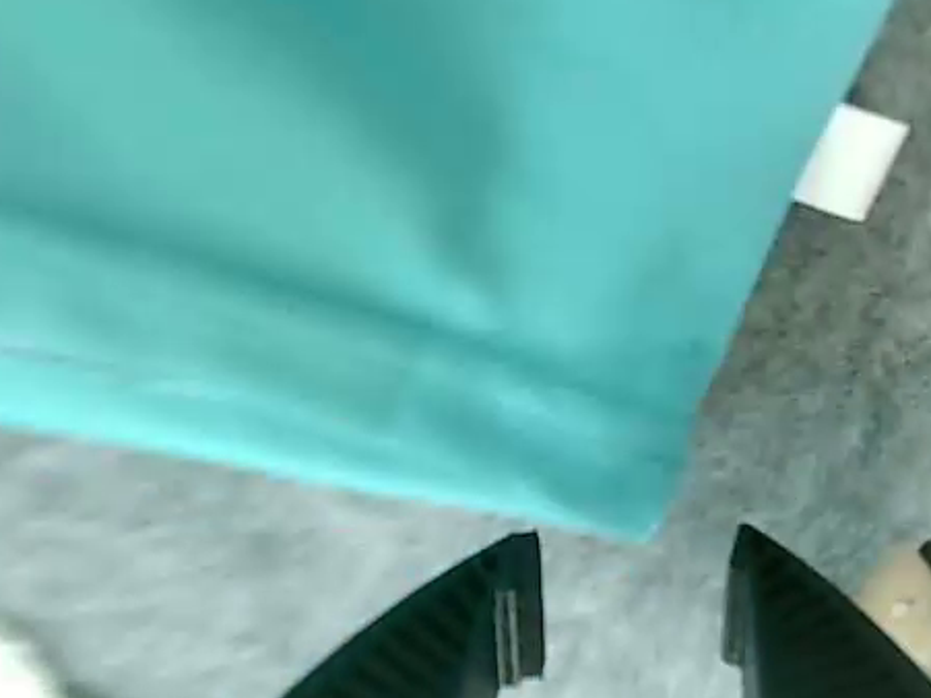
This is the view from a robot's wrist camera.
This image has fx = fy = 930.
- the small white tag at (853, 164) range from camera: 13.1 centimetres
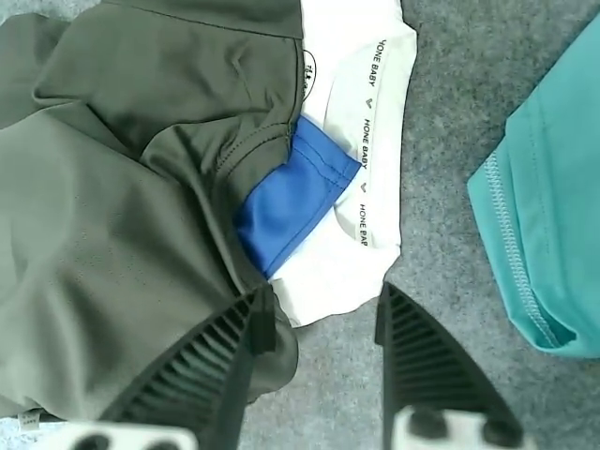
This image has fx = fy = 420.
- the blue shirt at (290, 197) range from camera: 24.4 centimetres
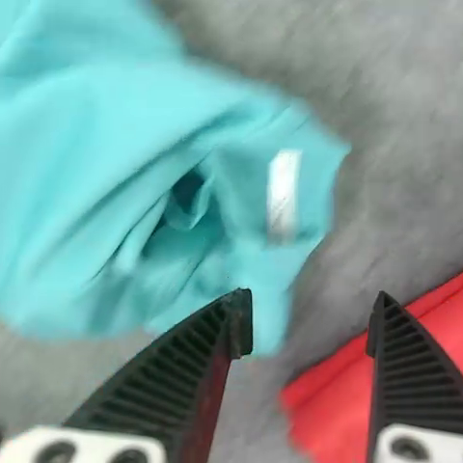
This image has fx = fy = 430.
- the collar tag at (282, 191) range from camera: 21.1 centimetres
